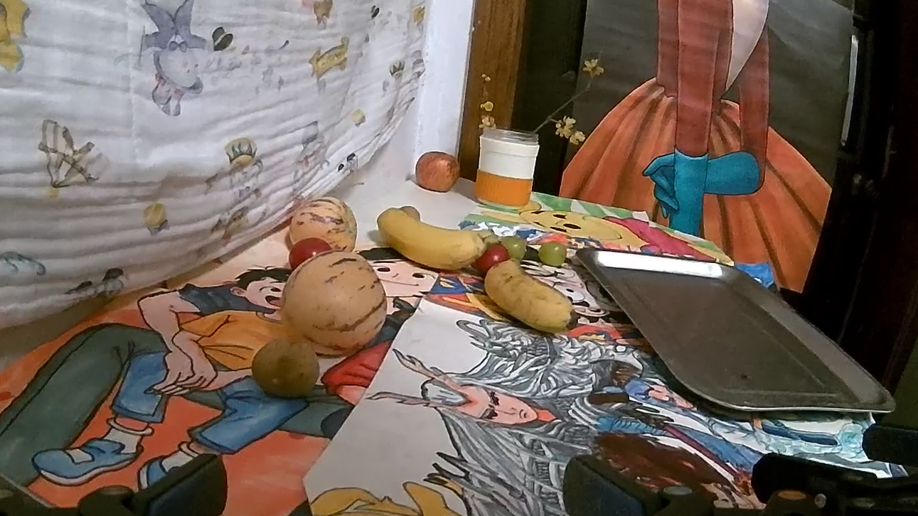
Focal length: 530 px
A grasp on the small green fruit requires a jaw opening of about 29 millimetres.
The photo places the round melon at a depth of 245 millimetres.
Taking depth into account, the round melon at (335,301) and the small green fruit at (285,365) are 43 millimetres apart.
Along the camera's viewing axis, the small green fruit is 218 millimetres out.
